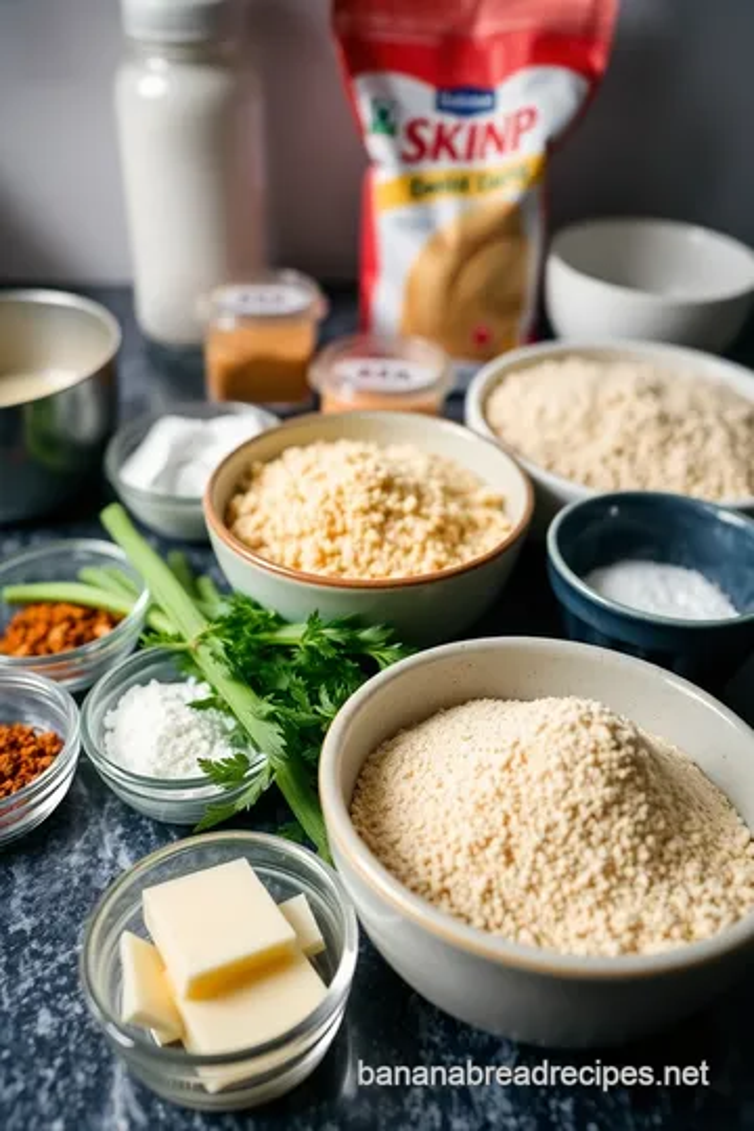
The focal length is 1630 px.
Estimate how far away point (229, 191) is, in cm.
81.8
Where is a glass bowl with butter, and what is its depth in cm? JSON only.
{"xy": [220, 968], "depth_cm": 53.3}
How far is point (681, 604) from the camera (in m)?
0.669
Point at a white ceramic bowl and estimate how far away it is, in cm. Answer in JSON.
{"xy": [378, 597], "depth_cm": 63.6}
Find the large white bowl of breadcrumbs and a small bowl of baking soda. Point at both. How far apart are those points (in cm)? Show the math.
Large white bowl of breadcrumbs: pixel (369, 522), depth ≈ 66.4 cm
Small bowl of baking soda: pixel (158, 738), depth ≈ 62.2 cm
Offset in the image plane ≈ 11.6 cm
Depth offset = 66.4 - 62.2 = 4.2 cm
Straight-line distance = sqrt(offset in the image plane^2 + depth offset^2) = sqrt(11.6^2 + 4.2^2) = 12.3 cm
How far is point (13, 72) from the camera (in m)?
0.871
